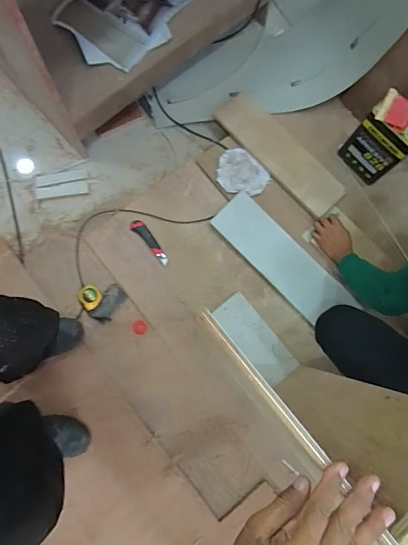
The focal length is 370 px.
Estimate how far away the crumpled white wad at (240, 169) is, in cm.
123.7
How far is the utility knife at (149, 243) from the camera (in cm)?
118.6
